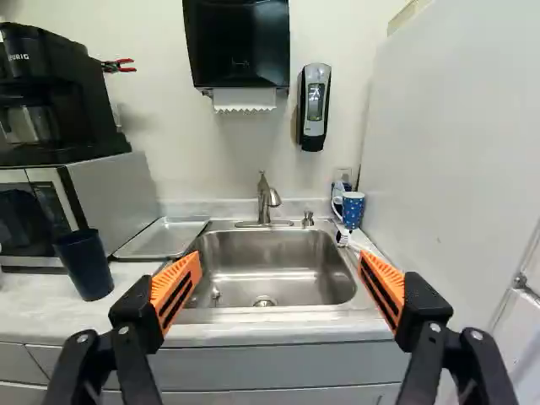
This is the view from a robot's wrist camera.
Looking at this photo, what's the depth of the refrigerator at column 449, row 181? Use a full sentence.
From the lens, the refrigerator at column 449, row 181 is about 0.408 metres away.

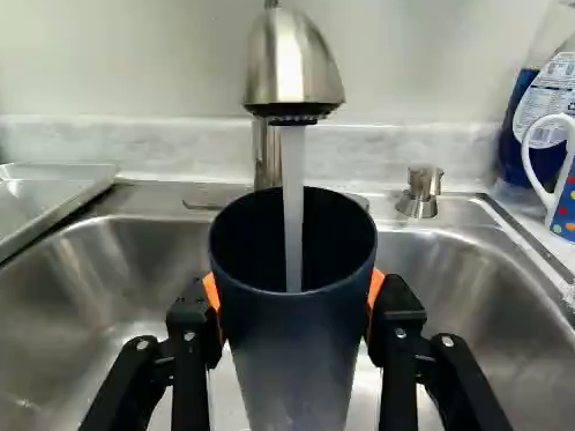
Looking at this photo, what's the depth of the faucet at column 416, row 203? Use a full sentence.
From the lens, the faucet at column 416, row 203 is about 0.356 metres away.

